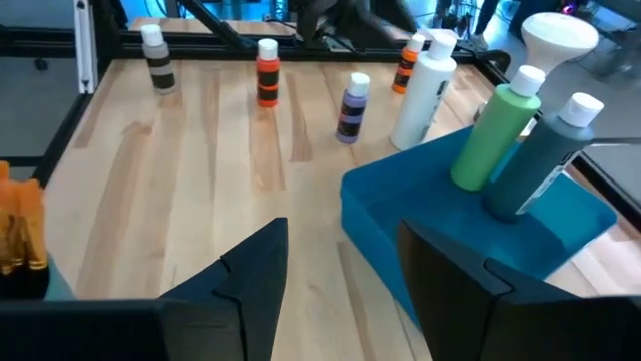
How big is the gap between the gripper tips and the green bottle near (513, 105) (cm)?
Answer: 32.0 centimetres
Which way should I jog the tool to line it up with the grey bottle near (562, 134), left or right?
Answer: right
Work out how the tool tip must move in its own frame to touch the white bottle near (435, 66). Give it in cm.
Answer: right by 12.8 centimetres / up by 4.3 centimetres / forward by 31.5 centimetres
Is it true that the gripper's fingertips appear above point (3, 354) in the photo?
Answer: yes
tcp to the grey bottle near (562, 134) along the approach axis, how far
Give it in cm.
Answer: 21.6 centimetres
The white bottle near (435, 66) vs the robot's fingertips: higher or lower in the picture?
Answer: higher
